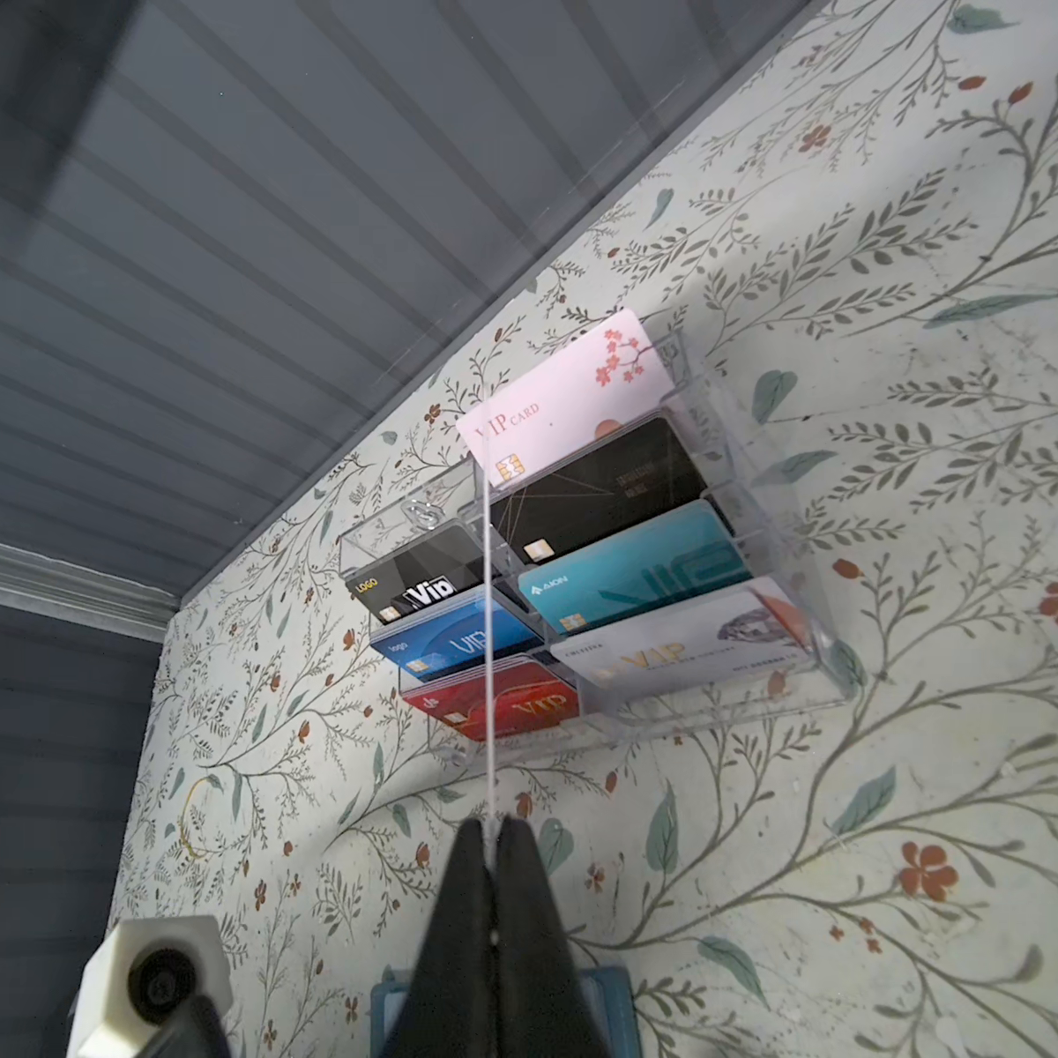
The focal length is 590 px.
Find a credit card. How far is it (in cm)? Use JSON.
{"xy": [630, 479], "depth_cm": 21.8}
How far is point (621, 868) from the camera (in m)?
0.253
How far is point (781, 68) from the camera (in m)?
0.348
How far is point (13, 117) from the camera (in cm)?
37.1
